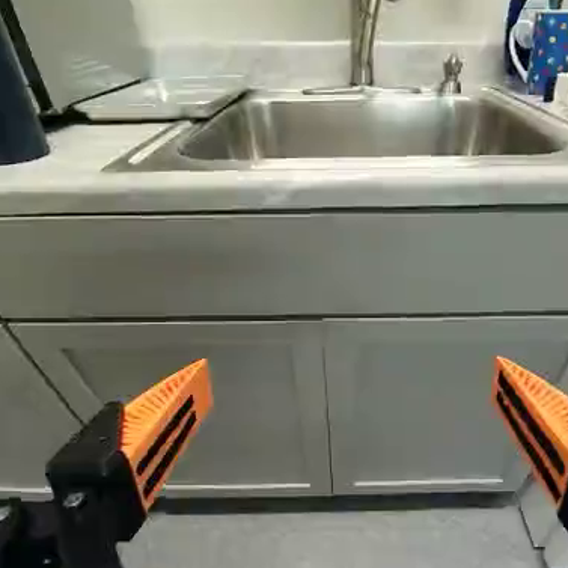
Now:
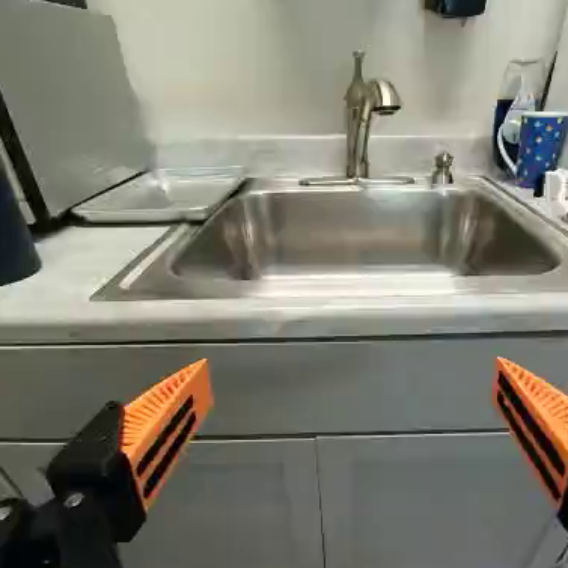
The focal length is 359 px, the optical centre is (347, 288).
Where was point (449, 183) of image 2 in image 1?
[457, 92]
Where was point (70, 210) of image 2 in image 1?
[73, 106]
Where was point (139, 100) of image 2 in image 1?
[134, 3]
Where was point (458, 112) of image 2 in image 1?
[468, 18]
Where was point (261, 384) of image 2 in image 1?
[269, 260]
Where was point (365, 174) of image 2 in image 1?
[370, 81]
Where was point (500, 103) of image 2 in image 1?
[514, 1]
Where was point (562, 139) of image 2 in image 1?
out of view
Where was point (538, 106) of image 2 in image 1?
[554, 4]
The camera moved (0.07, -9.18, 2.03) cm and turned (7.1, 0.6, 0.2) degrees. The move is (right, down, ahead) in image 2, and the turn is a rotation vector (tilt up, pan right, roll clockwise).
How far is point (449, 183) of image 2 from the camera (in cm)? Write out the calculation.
In image 1: (457, 92)
Lens distortion: small
Without the rotation = (457, 92) rotated by (-7.1, -0.6, -0.2) degrees = (446, 146)
Disparity in y = 146 − 183 = -37 px
Pixels from centre = 146 − 288 = -142 px
Depth = (focal length × move down − pixels from centre × move ahead) ÷ disparity = (359 × (-9.18) − (-142) × 2.03) ÷ (-37) = (-3295.62 − (-288.26)) ÷ (-37) = -3007.36 ÷ (-37) = 81.3 cm
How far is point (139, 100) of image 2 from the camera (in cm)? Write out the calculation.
In image 1: (134, 3)
Lens distortion: too large to triangulate
Depth by eye ≈ 80.4 cm
